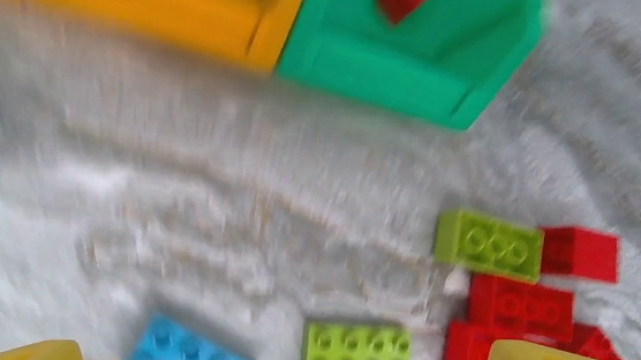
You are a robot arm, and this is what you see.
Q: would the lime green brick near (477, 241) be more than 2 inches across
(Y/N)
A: N.
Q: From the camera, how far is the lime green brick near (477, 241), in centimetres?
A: It's about 27 centimetres away.
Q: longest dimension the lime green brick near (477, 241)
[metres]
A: Roughly 0.07 metres at its longest.
